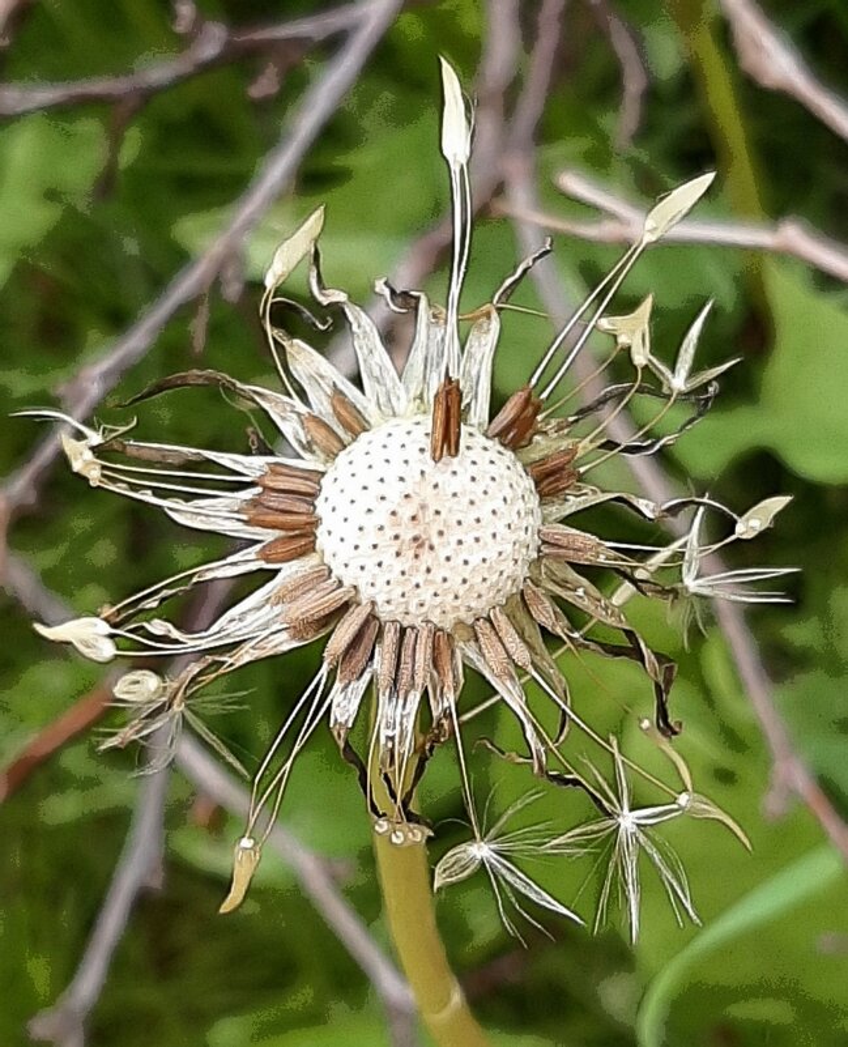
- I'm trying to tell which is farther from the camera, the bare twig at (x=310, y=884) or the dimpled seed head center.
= bare twig
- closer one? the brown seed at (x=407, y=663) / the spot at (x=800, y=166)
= brown seed at (x=407, y=663)
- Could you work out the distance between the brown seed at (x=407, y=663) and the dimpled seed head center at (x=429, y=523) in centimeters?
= 0.7
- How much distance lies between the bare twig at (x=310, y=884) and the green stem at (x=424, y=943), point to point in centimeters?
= 4.0
